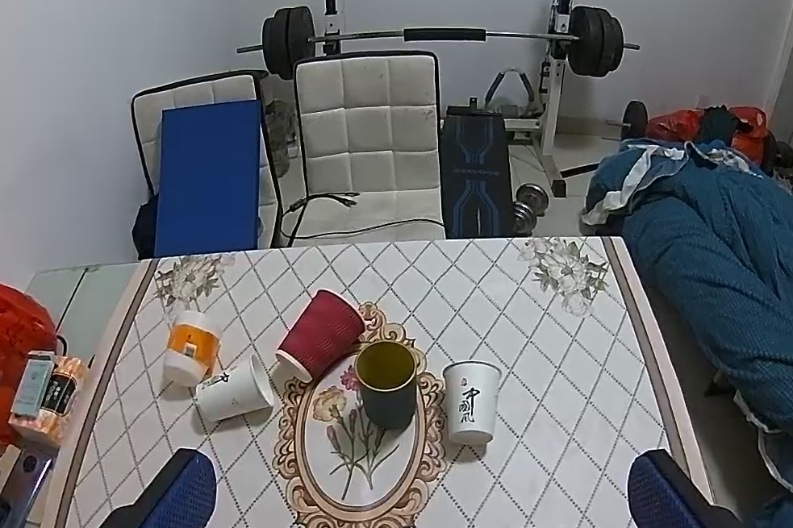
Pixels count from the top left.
Looking from the camera, on which side of the red cup @ (x=319, y=334) would you fail to find the orange-and-white cup @ (x=190, y=350), left or right?
Answer: right
With the photo rotated by two full turns, is the white printed cup @ (x=470, y=402) to the right or left of the orange-and-white cup @ (x=190, y=350)?
Answer: right
